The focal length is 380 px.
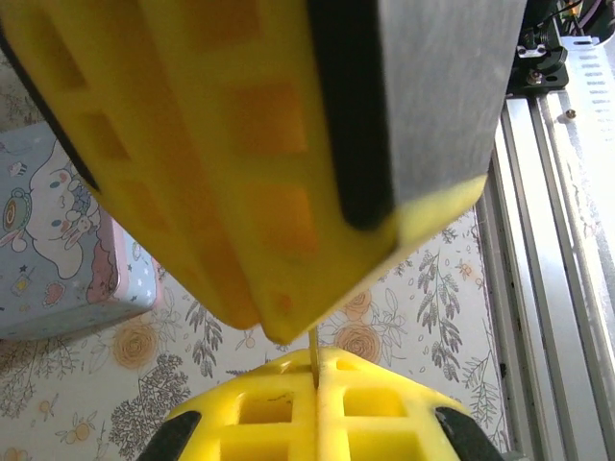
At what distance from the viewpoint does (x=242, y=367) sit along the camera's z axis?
31.7 centimetres

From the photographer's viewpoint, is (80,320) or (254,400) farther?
(80,320)

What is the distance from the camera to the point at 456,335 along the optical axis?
311mm

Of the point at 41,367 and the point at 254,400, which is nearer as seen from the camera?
the point at 254,400

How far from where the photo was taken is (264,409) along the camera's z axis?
73 millimetres

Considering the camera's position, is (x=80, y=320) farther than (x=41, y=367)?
No

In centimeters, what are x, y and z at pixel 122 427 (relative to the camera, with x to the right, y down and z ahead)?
(-15.7, 16.4, 30.9)

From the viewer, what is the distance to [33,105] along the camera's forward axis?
42.7 cm

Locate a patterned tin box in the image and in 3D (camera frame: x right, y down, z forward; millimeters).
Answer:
(59, 241), at (-195, 8, 286)

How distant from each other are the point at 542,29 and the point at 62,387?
579 millimetres

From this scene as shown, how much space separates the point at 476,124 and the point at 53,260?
12.65 inches

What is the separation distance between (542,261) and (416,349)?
136mm

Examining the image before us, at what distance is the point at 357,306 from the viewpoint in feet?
1.066

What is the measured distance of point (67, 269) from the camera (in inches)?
10.96

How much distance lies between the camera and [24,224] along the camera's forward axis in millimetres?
293

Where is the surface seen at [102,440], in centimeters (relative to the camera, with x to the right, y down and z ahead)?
(-17.3, 17.4, 30.7)

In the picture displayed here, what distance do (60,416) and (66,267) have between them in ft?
0.455

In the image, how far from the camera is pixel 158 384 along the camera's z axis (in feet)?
1.042
